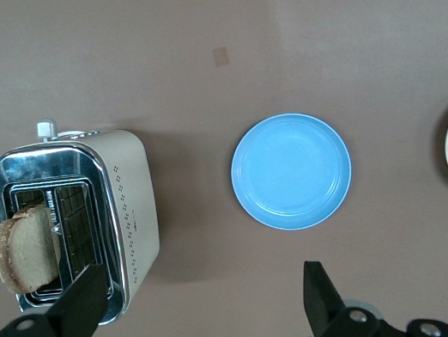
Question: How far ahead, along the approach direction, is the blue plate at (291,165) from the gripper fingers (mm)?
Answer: About 405 mm

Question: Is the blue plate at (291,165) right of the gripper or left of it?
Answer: Right

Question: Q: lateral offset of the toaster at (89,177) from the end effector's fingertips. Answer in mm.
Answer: 160 mm to the left

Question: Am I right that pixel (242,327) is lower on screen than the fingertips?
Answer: Yes

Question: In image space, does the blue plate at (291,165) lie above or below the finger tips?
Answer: Above

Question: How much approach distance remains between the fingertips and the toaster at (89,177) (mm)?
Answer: About 242 mm

